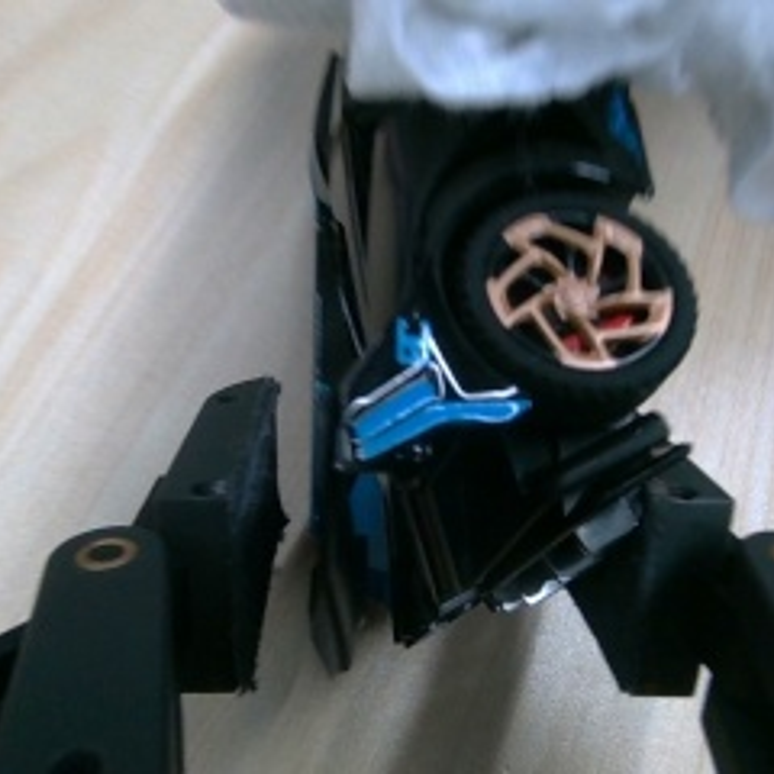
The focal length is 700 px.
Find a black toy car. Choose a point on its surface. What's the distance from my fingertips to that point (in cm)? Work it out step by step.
Where the fingertips would meet: at (411, 427), depth ≈ 11.2 cm
Black toy car: at (507, 295), depth ≈ 7.5 cm
Ahead = object depth - fingertip depth = 7.5 - 11.2 = -3.7 cm
Right of the fingertips ≈ 0.7 cm
Down from the fingertips ≈ -1.6 cm
Distance = √(ahead² + right² + down²) = √((-3.7)² + 0.7² + (-1.6)²) = 4.1 cm
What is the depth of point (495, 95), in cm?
7.0
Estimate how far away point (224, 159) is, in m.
0.154
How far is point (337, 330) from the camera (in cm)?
9.3
